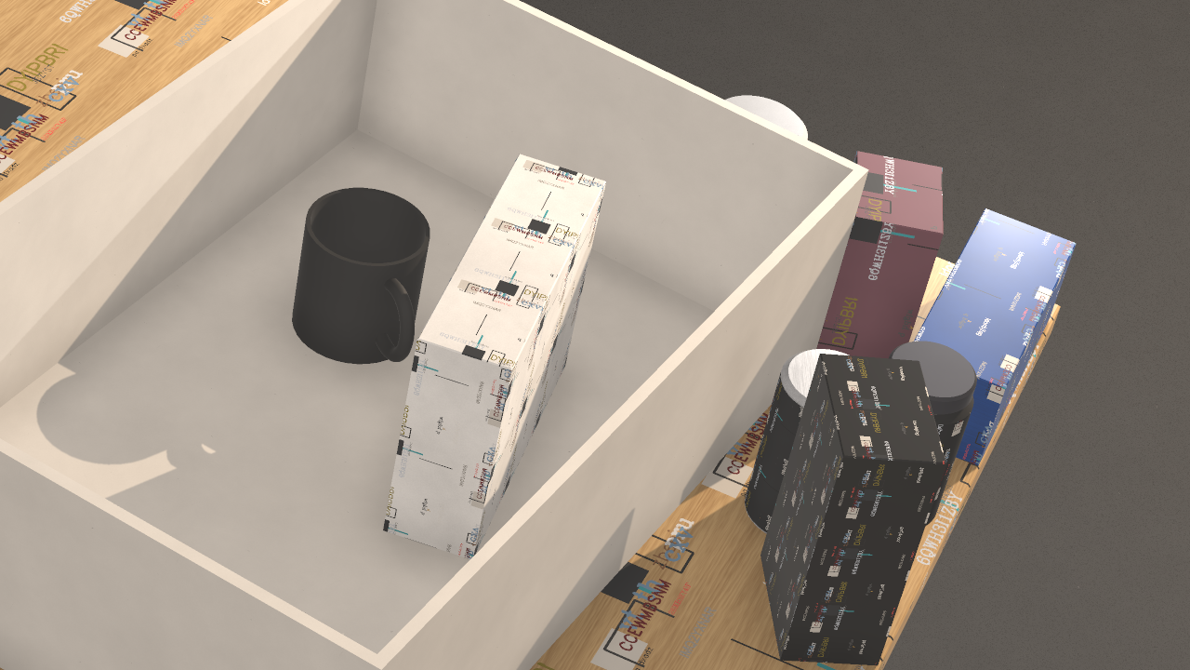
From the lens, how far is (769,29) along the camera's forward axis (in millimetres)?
3867

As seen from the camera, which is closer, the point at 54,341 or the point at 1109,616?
the point at 54,341

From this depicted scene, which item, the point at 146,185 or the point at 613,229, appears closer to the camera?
the point at 146,185

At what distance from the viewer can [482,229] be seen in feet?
6.147

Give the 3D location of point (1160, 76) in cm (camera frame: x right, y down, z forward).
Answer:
(76.2, -34.8, 394.6)

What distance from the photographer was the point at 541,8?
149.96 inches

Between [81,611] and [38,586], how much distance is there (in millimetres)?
31

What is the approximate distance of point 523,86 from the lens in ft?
6.899

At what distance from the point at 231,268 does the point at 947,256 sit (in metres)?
1.644

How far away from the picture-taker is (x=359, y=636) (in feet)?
5.936

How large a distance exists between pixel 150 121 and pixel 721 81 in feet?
6.256

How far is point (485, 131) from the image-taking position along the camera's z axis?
214.3 cm

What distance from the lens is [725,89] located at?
3741mm

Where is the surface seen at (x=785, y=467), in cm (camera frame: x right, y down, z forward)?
(12.4, 8.6, 190.6)

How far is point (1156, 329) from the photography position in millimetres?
3513

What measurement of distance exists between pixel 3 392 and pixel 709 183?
0.511 meters

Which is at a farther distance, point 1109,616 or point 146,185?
point 1109,616
